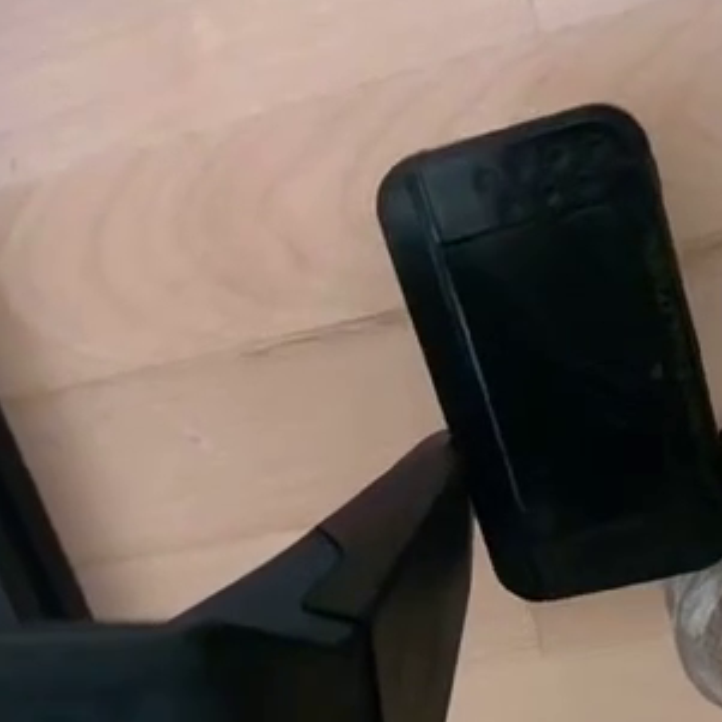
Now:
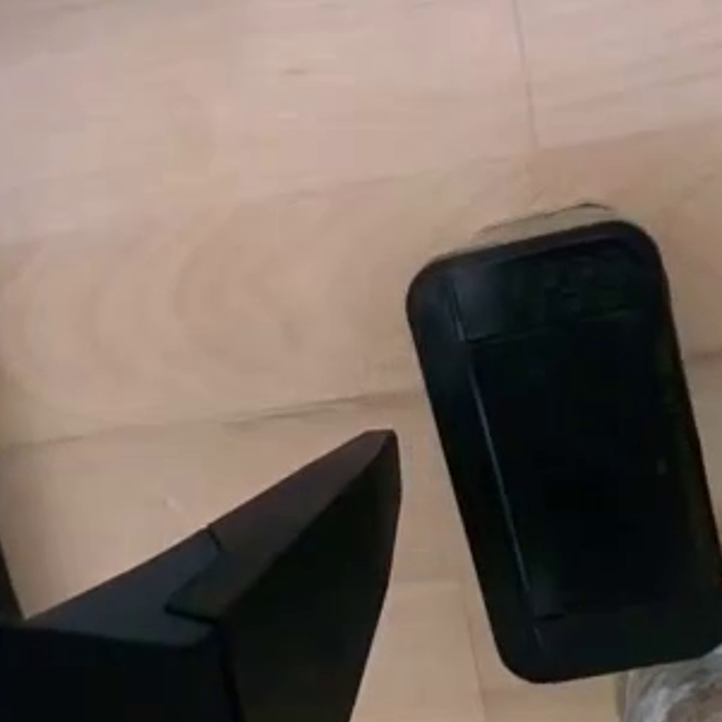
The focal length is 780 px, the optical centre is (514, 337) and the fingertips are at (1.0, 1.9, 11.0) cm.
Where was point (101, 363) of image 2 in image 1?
[112, 303]
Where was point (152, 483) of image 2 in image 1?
[179, 421]
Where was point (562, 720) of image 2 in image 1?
[612, 627]
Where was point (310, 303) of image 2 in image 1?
[314, 220]
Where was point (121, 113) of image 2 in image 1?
[95, 39]
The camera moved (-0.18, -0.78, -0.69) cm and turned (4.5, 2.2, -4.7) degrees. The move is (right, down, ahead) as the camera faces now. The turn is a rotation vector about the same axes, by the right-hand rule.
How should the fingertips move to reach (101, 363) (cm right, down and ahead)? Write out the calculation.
In image 1: (112, 303)
Lens distortion: small
Corrected for the turn = (112, 303) rotated by (-4.5, -2.2, 4.7) degrees = (76, 329)
Shift in y = 329 - 363 = -34 px
Pixels from centre = 329 - 337 = -8 px
Depth = (focal length · move down - pixels from centre · move ahead) / shift = (780 · (-0.78) - (-8) · (-0.69)) / (-34) = (-608.4 - 5.52) / (-34) = -613.92 / (-34) = 18.1 cm
Right of the camera = (x - centre x) · depth / focal length = (101 - 514) · 18.1 / 780 = -9.6 cm
Down from the camera = (y - centre y) · depth / focal length = (363 - 337) · 18.1 / 780 = 0.6 cm
Offset = (right, down, depth) - fingertips = (-9.6, 0.6, 18.1) - (1.0, 1.9, 11.0) = (-10.6, -1.3, 7.1) cm
Is that point where the fingertips would close? no
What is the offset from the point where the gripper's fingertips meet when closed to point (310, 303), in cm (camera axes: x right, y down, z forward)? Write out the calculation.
In image 1: (314, 220)
Lens distortion: small
Corrected for the turn = (314, 220) rotated by (-4.5, -2.2, 4.7) degrees = (292, 264)
Shift in y = 264 - 303 = -39 px
Pixels from centre = 264 - 337 = -73 px
Depth = (focal length · move down - pixels from centre · move ahead) / shift = (780 · (-0.78) - (-73) · (-0.69)) / (-39) = (-608.4 - 50.37) / (-39) = -658.77 / (-39) = 16.9 cm
Right of the camera = (x - centre x) · depth / focal length = (310 - 514) · 16.9 / 780 = -4.4 cm
Down from the camera = (y - centre y) · depth / focal length = (303 - 337) · 16.9 / 780 = -0.7 cm
Offset = (right, down, depth) - fingertips = (-4.4, -0.7, 16.9) - (1.0, 1.9, 11.0) = (-5.4, -2.6, 5.9) cm
Is that point where the fingertips would close? no
